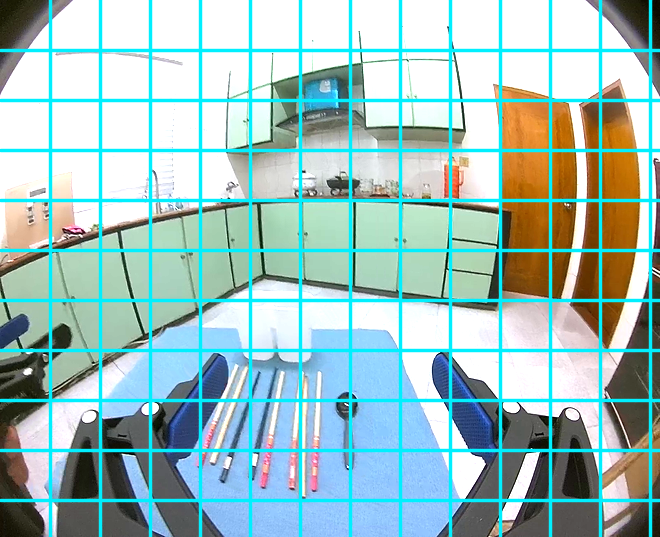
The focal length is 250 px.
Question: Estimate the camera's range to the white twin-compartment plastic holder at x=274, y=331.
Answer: approx. 0.47 m

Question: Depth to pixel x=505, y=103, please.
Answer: approx. 1.46 m

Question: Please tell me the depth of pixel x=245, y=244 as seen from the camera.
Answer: approx. 2.18 m

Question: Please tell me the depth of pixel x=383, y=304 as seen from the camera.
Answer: approx. 1.91 m

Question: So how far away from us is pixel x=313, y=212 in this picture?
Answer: approx. 2.07 m

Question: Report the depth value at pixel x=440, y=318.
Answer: approx. 1.66 m

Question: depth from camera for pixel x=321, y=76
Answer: approx. 1.78 m

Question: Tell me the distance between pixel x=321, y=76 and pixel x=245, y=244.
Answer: approx. 1.76 m

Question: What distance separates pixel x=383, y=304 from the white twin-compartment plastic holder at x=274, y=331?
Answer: approx. 1.53 m

